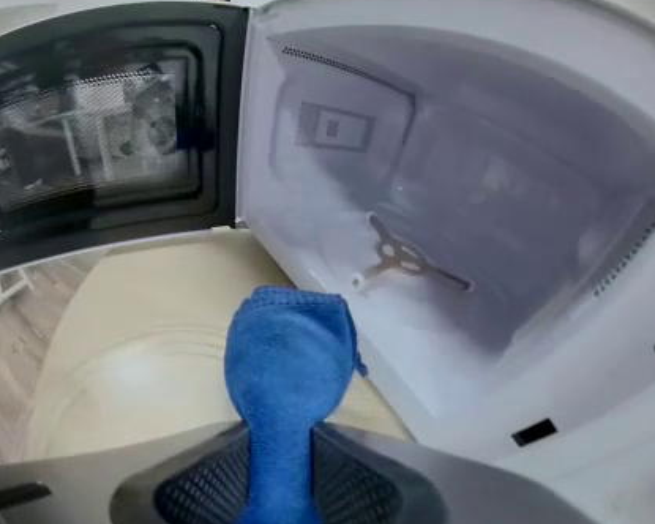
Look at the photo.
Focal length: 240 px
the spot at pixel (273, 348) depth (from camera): 103 mm
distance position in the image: Not in frame
